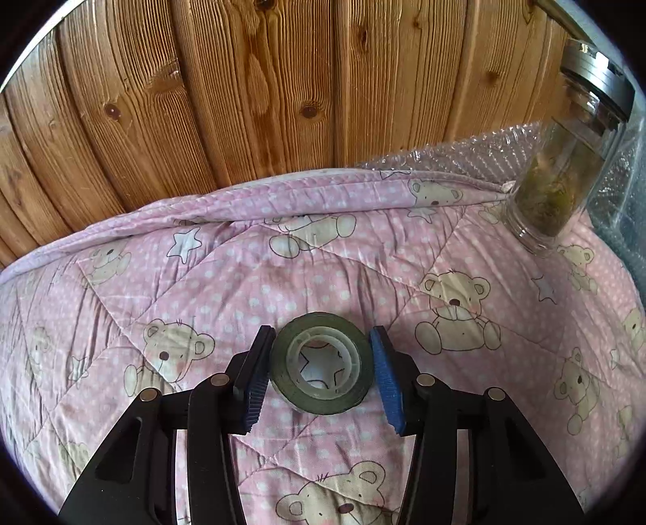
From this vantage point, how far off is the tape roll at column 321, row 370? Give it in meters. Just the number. 0.113
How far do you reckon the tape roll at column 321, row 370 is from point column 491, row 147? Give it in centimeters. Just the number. 21.3
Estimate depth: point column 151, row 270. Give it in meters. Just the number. 0.149
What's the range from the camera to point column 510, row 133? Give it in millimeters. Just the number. 143
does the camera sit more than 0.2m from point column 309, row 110 no
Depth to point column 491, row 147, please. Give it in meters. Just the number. 0.156
